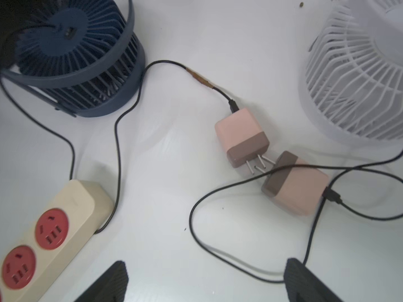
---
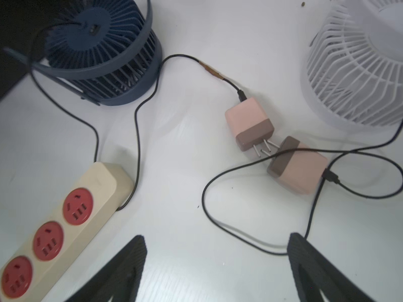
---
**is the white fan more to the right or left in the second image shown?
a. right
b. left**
a.

